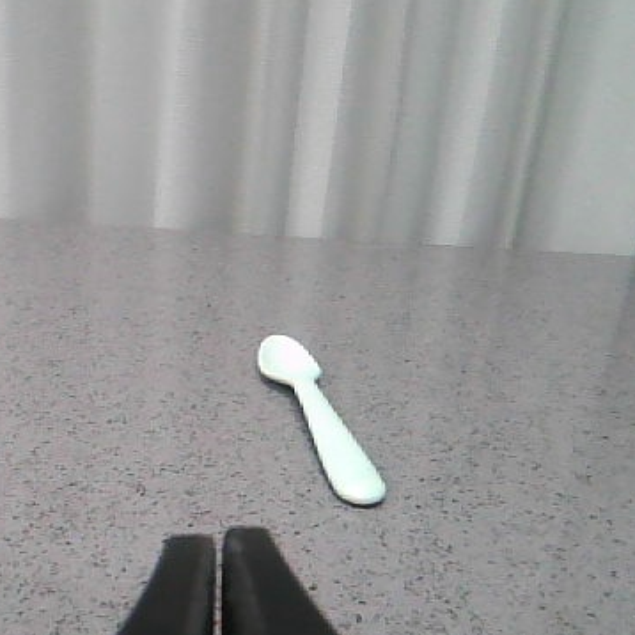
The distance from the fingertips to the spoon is 35 cm.
